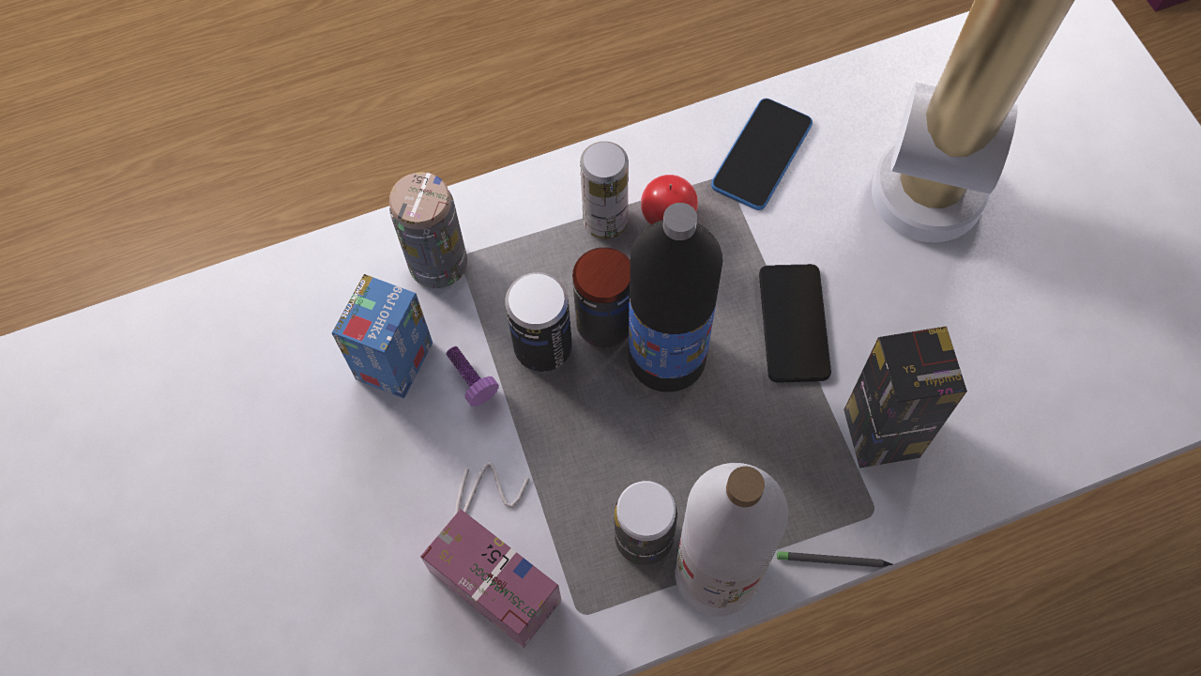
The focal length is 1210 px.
The distance between the lens and the point at 402,407 is 1.34 meters.
Relative to the camera, the can located at 602,296 sits at a depth of 1.26 meters.
Of the pair the point at 1071,56 and the point at 1000,161, the one farther out is the point at 1071,56.
